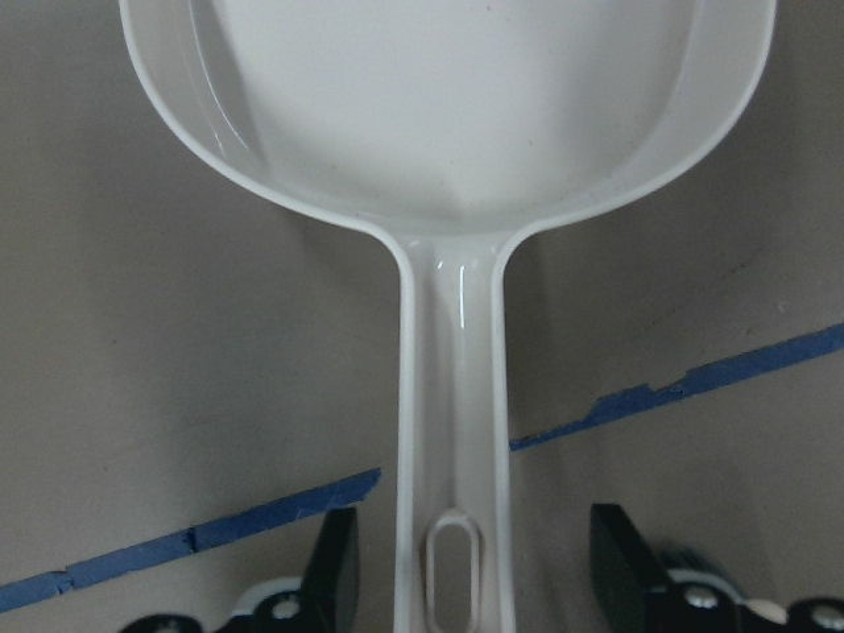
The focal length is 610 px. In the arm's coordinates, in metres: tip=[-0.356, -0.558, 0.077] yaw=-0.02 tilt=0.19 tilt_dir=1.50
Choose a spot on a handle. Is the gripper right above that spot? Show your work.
Handle: pixel (452, 392)
Where the gripper would land: (471, 534)
Gap right in the picture ≈ -0.004 m
Gap up in the picture ≈ 0.038 m
Picture right, in the arm's axes = (cos(yaw), sin(yaw)) = (cos(-0.02), sin(-0.02)) = (1.000, -0.020)
Picture up, in the arm's axes = (-sin(yaw), cos(yaw)) = (0.020, 1.000)
Move = gap right × picture right + gap up × picture up = -0.004 × (1.000, -0.020) + 0.038 × (0.020, 1.000) = (-0.003, 0.038) m
Goal = tip + move = (-0.356, -0.558) + (-0.003, 0.038) = (-0.359, -0.520) m
Distance to move = √((-0.003)² + 0.038²) = 0.038 m
Lined up (within 0.02 m)? 0.038 ≥ 0.02, so no
